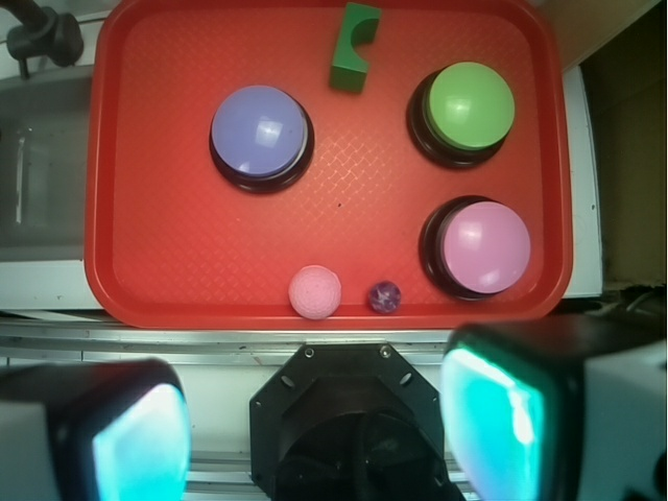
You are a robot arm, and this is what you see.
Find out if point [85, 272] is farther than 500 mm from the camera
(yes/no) No
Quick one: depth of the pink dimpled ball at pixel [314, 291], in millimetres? 264
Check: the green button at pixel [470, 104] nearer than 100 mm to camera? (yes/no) No
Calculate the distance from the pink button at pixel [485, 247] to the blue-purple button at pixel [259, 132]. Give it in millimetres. 191
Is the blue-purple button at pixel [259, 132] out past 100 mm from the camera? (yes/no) Yes
